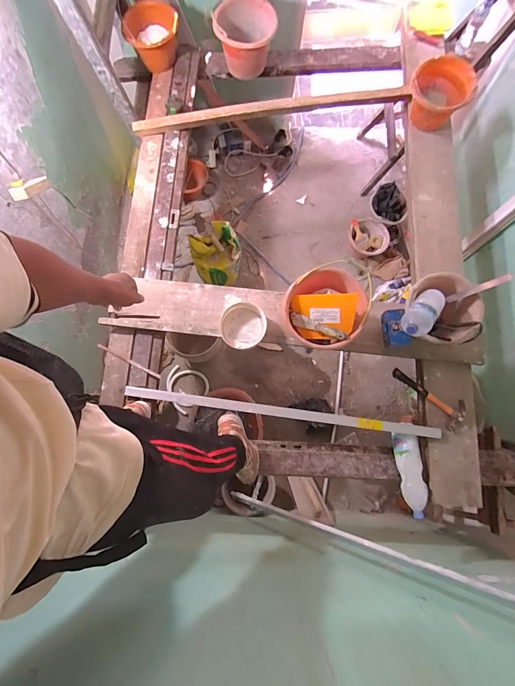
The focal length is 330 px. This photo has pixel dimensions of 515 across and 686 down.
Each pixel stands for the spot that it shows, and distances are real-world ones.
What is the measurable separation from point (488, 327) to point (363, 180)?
1.39 m

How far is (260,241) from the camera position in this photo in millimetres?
2291

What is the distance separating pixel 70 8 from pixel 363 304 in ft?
4.93

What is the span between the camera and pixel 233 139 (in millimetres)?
2280

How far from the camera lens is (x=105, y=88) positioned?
1.46 meters

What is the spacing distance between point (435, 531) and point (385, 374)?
86.9 cm

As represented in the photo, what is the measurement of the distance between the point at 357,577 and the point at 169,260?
4.410 ft

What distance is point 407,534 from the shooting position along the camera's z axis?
1560 millimetres

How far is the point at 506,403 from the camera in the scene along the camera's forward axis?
146.7 cm

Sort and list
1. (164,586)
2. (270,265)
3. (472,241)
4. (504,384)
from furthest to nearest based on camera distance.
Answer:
1. (270,265)
2. (472,241)
3. (504,384)
4. (164,586)

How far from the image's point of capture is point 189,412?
1.94 meters

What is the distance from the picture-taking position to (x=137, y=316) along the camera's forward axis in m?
1.29

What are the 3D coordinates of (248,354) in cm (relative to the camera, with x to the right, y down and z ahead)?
(-6.4, 8.0, 208.6)

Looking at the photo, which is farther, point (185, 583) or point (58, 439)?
point (185, 583)

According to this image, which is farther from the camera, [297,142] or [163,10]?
[297,142]

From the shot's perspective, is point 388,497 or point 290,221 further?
point 290,221

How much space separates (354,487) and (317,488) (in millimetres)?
225

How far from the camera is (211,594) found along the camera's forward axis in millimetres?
873

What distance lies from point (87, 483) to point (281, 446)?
39.08 inches

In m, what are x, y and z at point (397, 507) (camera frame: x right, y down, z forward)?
(0.791, 0.945, 1.877)

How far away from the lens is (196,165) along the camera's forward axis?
2.13m

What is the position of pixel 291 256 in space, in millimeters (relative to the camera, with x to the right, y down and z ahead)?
(229, -594, 2320)

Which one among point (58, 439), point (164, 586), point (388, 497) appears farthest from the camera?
point (388, 497)
